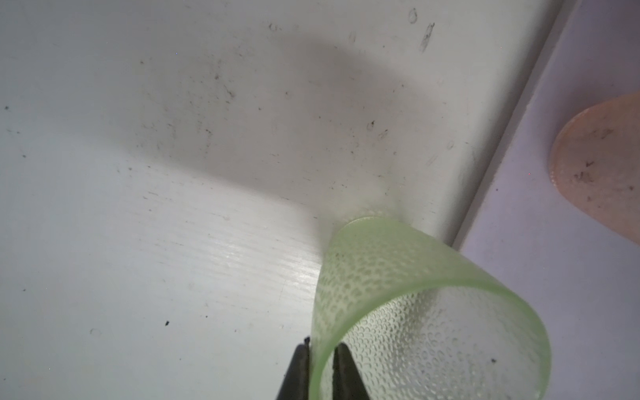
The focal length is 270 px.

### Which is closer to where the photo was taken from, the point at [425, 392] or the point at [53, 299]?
The point at [425, 392].

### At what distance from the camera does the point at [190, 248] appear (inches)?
5.6 in.

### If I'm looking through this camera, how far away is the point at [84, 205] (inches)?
5.2 in.

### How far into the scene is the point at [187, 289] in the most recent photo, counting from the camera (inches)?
5.8 in.

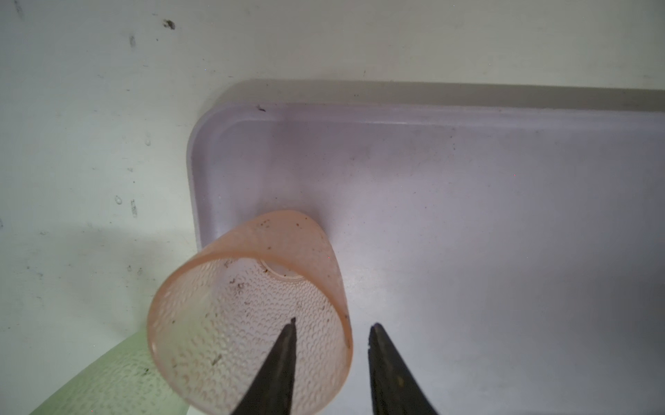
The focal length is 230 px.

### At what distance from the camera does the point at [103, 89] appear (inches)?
5.4 in.

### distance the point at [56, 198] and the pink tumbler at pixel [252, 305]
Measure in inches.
5.9 in.

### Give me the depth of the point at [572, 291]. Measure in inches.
6.3 in.

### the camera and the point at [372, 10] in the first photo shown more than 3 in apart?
Yes.

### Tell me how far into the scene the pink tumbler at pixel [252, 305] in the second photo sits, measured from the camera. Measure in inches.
5.4 in.

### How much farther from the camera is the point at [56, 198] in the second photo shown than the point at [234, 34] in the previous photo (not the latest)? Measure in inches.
1.5 in.

